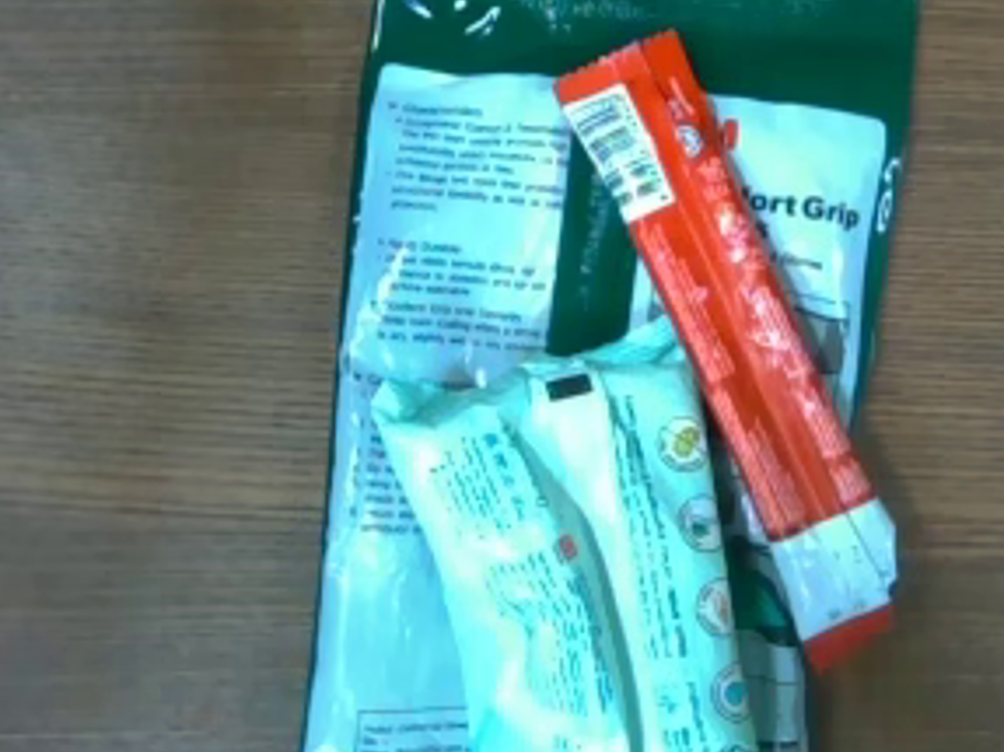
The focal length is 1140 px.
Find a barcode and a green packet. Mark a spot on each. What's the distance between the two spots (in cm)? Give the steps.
Barcode: at (603, 117), depth ≈ 27.4 cm
Green packet: at (495, 278), depth ≈ 28.2 cm
Offset across the image ≈ 4.7 cm
Depth offset = 28.2 - 27.4 = 0.8 cm
Distance = sqrt(offset across the image^2 + depth offset^2) = sqrt(4.7^2 + 0.8^2) = 4.8 cm
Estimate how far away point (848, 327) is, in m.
0.287
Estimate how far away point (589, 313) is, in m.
0.283
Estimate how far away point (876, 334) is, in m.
0.302
